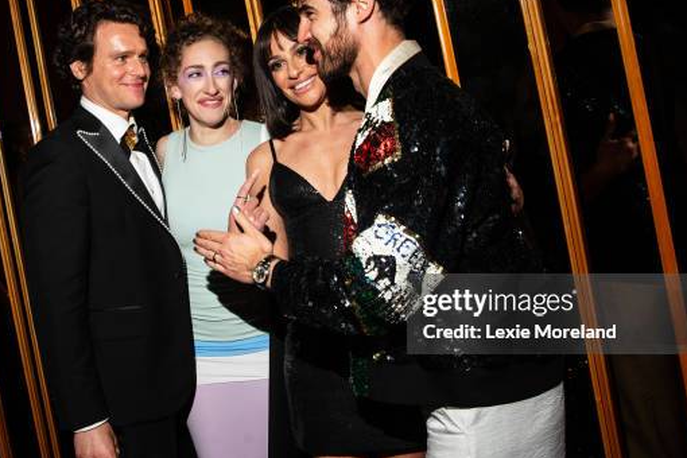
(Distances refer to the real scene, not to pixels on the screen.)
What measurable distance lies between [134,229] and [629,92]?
4.67 ft

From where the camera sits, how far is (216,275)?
6.04ft

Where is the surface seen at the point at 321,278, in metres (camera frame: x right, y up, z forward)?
(-0.04, -0.09, 1.20)

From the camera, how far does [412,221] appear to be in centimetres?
112

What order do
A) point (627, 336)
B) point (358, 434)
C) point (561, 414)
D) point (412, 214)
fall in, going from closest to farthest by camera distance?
point (412, 214) < point (561, 414) < point (358, 434) < point (627, 336)

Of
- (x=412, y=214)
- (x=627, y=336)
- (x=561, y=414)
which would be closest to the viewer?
(x=412, y=214)

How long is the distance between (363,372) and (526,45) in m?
1.20

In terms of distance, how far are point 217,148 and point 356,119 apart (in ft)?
1.38

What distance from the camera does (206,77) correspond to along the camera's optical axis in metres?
1.92

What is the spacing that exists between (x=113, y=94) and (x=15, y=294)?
3.78 feet

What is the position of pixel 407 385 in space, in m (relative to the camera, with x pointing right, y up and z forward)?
(0.12, -0.30, 1.24)

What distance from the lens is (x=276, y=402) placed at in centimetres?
182

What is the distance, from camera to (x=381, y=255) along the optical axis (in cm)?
112

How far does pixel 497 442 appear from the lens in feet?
3.98

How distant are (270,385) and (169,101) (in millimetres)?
1067

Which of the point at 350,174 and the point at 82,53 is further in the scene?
the point at 82,53

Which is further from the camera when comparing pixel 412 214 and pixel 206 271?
pixel 206 271

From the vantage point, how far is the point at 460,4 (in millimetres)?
2025

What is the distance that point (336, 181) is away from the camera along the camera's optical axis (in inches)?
68.2

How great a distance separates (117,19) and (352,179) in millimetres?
1089

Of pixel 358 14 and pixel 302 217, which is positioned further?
pixel 302 217

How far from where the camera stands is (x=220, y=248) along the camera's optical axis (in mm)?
1393

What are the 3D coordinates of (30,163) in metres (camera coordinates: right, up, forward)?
(-0.82, 0.17, 1.70)
